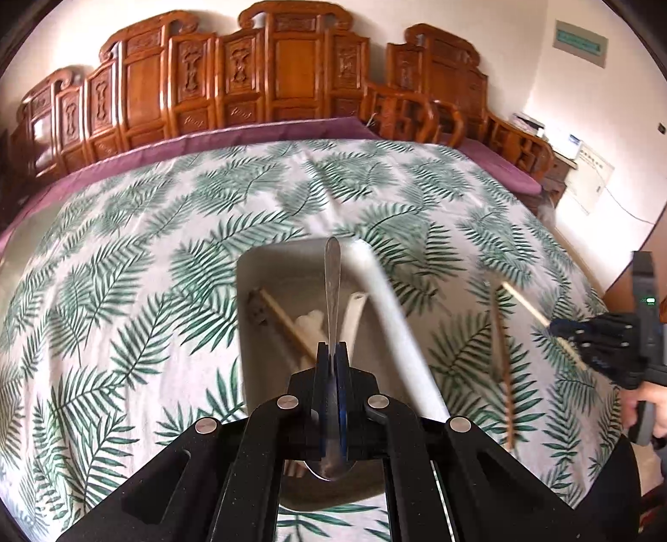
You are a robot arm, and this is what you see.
Operator: Which of the surface at (350,94) or the surface at (147,183) is the shorter distance from the camera?
Robot: the surface at (147,183)
Operator: Estimate the camera's range to the surface at (169,346).
Robot: 8.1 inches
Operator: Is the surface at (365,99) less than 19 inches out from the lens?
Robot: no
Operator: Which is further off, the surface at (144,142) or the surface at (520,120)?
Robot: the surface at (520,120)
Operator: what's the real distance the surface at (147,183) to the surface at (365,99)
Robot: 41.1 inches
Operator: Quick one: depth of the surface at (266,80)?
Robot: 35.8 inches
